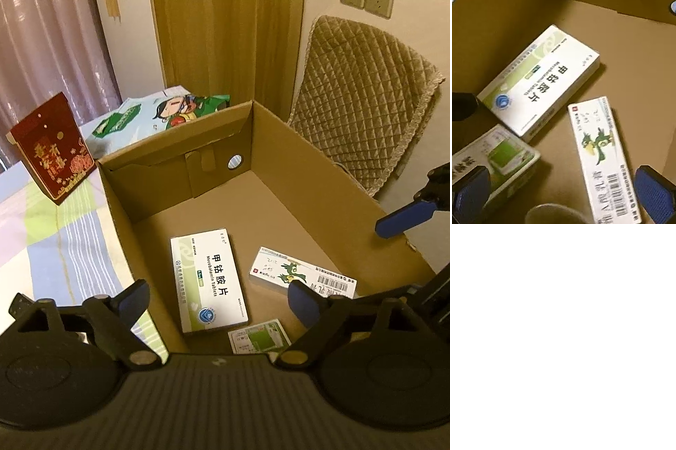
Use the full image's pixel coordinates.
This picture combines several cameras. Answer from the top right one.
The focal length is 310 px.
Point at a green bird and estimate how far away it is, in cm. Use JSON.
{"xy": [602, 158], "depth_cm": 26.8}
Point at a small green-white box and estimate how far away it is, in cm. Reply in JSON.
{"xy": [495, 162], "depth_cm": 27.4}
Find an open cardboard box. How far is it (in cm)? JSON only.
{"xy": [478, 10], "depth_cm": 28.0}
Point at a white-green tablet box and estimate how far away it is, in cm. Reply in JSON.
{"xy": [540, 80], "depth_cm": 31.7}
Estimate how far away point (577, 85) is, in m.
0.324
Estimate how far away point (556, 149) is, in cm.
30.6
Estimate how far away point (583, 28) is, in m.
0.371
